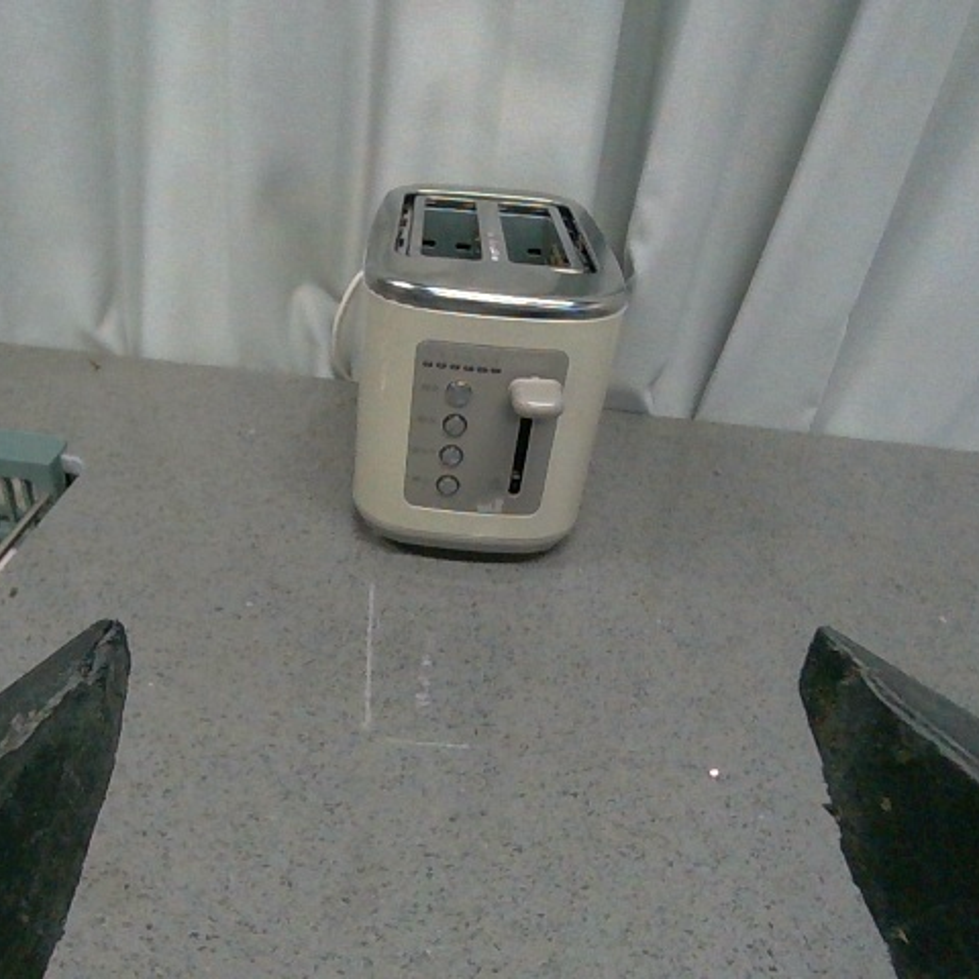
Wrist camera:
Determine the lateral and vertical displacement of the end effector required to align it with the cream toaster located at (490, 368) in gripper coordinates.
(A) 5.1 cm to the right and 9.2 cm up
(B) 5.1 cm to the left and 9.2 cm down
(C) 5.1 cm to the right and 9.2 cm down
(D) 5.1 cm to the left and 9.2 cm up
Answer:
C
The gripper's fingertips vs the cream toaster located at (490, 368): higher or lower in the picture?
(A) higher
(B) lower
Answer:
B
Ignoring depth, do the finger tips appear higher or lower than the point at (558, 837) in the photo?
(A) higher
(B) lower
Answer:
A
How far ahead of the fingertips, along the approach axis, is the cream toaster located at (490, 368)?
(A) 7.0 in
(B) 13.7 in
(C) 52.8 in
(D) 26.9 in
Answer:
B
